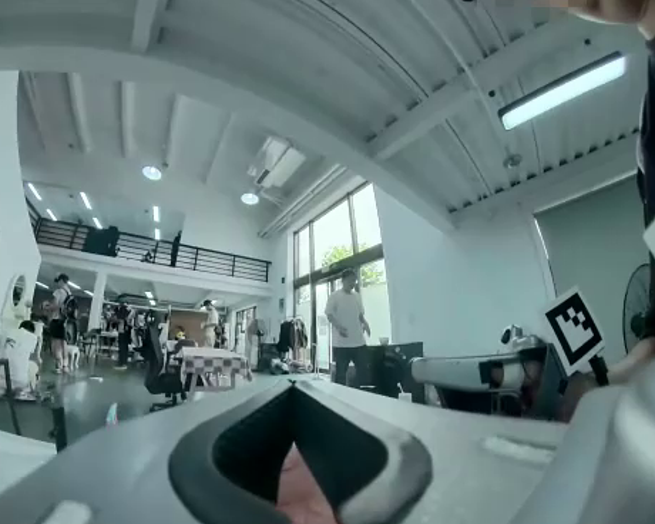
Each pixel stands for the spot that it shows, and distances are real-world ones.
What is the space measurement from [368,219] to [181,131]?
5.258 meters

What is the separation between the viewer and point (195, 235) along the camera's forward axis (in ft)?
18.961

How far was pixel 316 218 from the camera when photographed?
6264mm

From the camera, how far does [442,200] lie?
2741mm

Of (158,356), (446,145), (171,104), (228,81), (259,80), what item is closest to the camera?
(228,81)

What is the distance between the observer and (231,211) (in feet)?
21.828

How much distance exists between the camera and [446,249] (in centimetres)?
311.7

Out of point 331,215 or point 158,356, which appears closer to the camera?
point 158,356

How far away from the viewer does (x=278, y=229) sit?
709.4 centimetres

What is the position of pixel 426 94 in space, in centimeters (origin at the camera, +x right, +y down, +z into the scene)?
(80.0, -128.0, 139.8)

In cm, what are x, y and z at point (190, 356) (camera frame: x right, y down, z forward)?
(-115.2, 81.2, 148.1)

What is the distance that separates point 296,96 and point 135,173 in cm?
661.1

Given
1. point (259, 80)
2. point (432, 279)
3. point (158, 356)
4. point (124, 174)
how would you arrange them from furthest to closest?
point (124, 174) > point (432, 279) > point (158, 356) > point (259, 80)

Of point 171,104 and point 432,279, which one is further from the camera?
point 171,104

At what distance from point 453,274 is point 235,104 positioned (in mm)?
3245

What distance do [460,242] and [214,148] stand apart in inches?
243.41

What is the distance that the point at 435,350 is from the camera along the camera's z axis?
2914mm

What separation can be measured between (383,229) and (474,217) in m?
1.640

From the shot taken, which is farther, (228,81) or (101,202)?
(101,202)

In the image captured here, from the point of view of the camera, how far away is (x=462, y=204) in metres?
2.839

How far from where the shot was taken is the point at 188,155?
511.1cm

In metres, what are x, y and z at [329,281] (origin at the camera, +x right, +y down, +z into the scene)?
(0.059, 0.479, 5.335)

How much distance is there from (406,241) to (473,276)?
1258 mm
